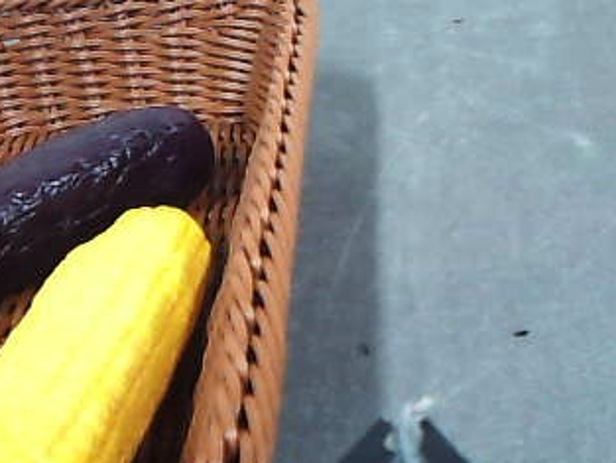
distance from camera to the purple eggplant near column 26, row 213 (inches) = 12
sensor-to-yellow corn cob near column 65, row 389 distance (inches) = 9
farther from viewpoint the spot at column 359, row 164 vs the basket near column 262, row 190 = spot at column 359, row 164
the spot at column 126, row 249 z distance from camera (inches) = 11
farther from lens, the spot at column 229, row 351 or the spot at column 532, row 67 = spot at column 532, row 67
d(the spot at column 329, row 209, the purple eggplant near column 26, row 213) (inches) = 5
